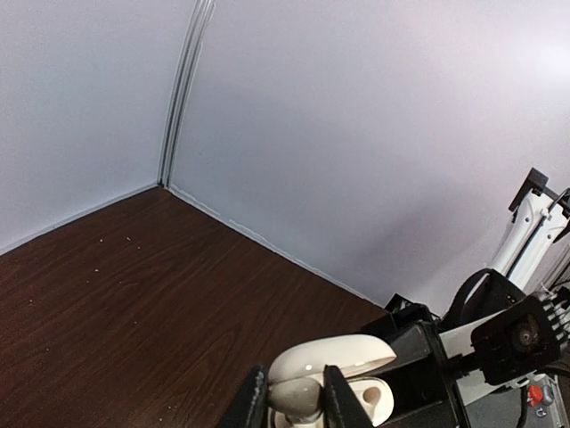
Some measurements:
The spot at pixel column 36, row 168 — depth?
42.1 centimeters
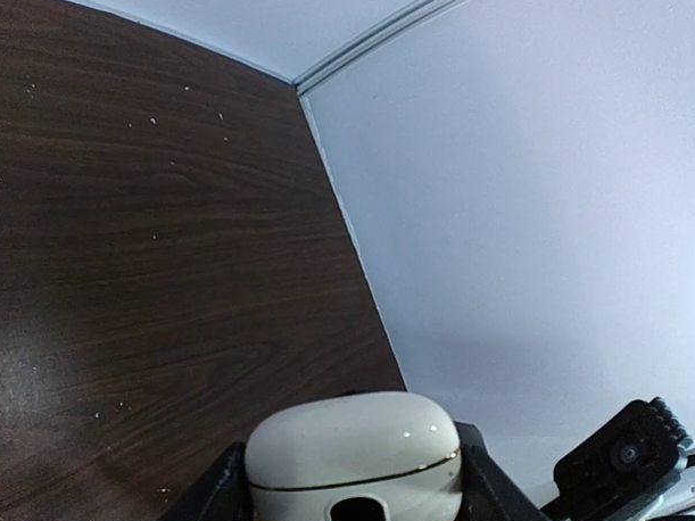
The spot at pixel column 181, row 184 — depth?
36.1 centimeters
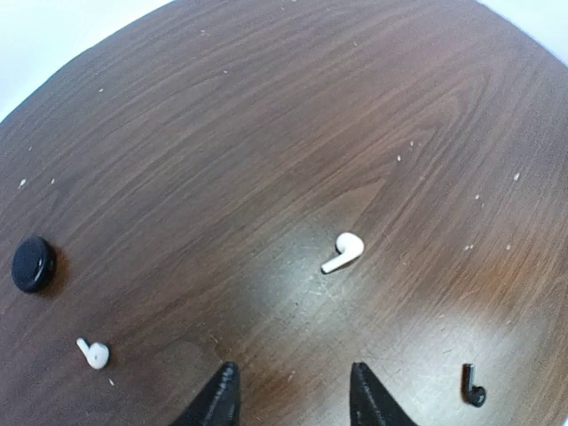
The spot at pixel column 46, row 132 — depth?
26.1 centimeters
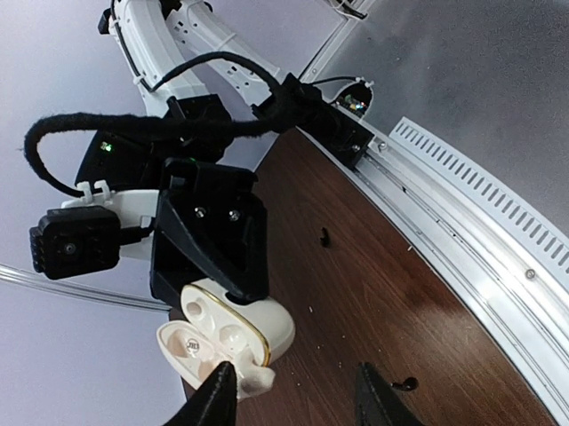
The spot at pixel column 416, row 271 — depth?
34.2 centimeters
